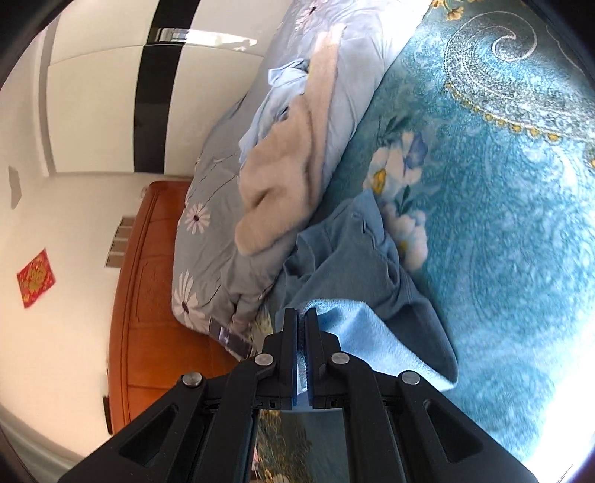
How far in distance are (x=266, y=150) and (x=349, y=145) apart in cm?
15.1

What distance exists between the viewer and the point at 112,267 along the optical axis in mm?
1020

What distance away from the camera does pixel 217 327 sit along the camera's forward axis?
0.63 m

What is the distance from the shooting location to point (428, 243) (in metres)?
0.18

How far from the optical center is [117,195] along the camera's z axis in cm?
131.6

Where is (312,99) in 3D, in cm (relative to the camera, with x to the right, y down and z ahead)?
(2.3, -23.5, 28.4)

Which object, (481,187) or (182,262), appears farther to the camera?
(182,262)

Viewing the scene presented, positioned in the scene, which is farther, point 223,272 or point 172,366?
point 172,366

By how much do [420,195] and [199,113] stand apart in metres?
1.63

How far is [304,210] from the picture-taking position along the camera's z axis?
1.060 ft

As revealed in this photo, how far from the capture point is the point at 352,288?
242 millimetres

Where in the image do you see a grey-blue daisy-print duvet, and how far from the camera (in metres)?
(208, 223), 0.841 metres

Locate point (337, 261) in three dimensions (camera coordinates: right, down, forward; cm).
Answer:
(4.7, 0.6, 26.5)

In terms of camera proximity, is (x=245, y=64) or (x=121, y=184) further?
(x=121, y=184)

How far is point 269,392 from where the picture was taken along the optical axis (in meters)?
0.07

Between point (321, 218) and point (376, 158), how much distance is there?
14.3 cm

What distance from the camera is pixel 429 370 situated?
13.6 centimetres

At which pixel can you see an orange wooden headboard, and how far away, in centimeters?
(149,279), 95.4 centimeters

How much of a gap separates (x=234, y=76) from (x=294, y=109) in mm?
1294
